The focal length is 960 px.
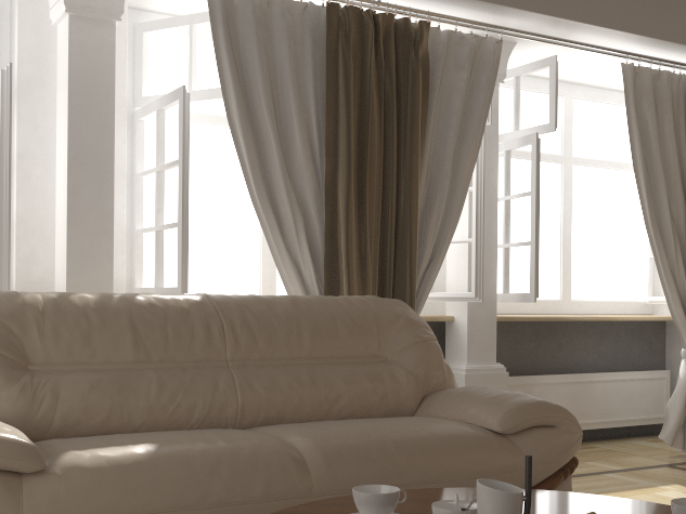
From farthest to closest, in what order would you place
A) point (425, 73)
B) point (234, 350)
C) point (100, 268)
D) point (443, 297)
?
point (443, 297) → point (425, 73) → point (100, 268) → point (234, 350)

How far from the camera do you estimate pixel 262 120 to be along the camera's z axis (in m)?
4.20

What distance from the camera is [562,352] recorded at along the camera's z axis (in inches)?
234

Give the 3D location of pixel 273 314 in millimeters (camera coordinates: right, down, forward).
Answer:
(-245, 205, 3415)

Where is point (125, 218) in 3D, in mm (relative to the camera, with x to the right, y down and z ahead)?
(-1033, -183, 4620)

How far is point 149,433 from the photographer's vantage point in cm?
285

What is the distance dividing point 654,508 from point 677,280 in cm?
347

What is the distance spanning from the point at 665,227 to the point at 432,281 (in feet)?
5.35

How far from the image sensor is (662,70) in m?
5.42

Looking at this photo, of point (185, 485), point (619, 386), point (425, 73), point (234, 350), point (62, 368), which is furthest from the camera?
point (619, 386)

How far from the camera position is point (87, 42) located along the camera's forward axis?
4199 millimetres

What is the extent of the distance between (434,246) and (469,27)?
1.09m

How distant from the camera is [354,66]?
4358 millimetres

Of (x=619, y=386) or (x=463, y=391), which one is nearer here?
(x=463, y=391)

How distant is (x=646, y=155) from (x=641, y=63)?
0.64 metres

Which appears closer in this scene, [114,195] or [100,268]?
[100,268]

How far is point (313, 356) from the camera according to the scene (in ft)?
11.2

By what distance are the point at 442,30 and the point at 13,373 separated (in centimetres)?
275

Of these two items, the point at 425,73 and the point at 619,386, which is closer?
the point at 425,73

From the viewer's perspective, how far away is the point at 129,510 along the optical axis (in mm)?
2425

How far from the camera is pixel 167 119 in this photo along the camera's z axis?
4867 mm

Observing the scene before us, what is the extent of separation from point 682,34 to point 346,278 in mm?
2497

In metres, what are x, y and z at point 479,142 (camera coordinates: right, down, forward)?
(0.68, -0.57, 4.79)
